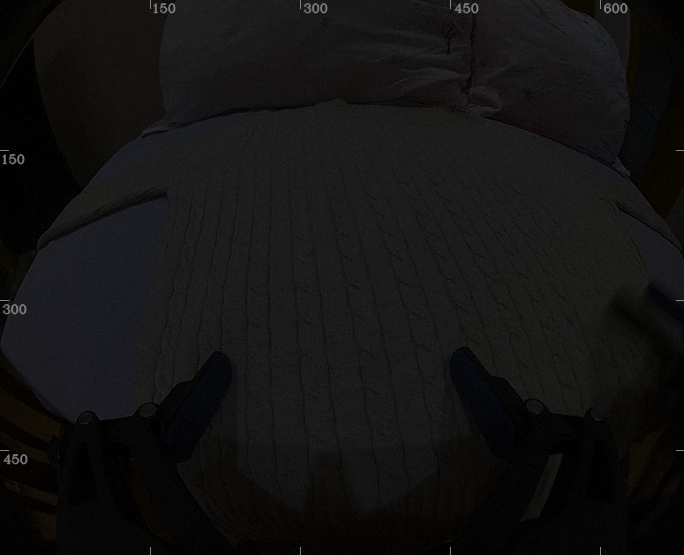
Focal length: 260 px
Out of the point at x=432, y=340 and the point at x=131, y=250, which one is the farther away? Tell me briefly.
I think the point at x=131, y=250.
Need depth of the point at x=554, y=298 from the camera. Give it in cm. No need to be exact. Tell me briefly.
I'd say 12 centimeters.
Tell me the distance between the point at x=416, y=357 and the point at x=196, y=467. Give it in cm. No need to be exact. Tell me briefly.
Around 11 centimeters, point to point.
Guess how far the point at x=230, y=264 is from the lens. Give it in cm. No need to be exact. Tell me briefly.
It's roughly 14 centimeters from the lens.
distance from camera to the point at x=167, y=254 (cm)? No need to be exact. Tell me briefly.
14 centimeters or so.
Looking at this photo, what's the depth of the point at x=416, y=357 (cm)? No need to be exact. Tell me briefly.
About 11 centimeters.
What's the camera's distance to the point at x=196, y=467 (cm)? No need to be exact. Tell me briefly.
I'd estimate 8 centimeters.
